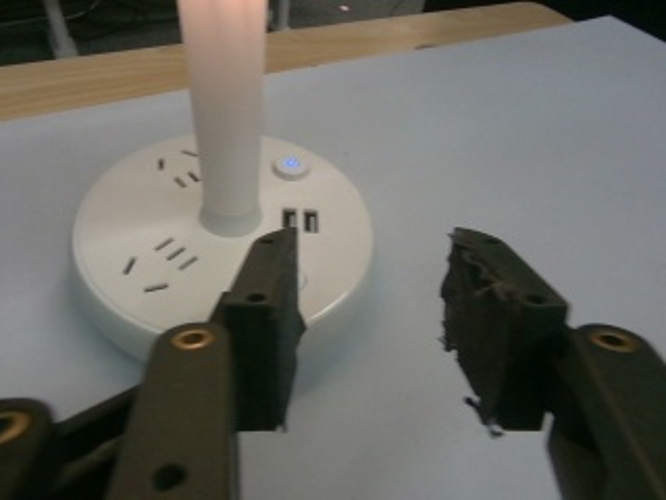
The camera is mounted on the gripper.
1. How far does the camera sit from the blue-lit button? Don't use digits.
twenty centimetres
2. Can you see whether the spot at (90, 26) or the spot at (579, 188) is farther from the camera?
the spot at (90, 26)
